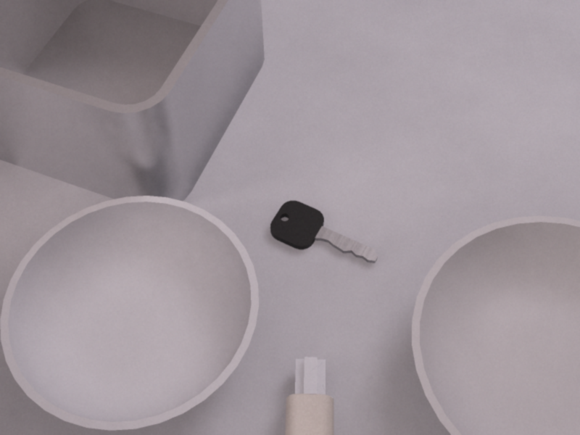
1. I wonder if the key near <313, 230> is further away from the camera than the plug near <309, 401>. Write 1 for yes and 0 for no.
1
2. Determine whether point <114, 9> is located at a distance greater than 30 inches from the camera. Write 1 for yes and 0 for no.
0
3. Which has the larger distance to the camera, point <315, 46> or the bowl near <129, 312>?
point <315, 46>
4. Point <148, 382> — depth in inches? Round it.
12
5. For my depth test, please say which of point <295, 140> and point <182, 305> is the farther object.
point <295, 140>
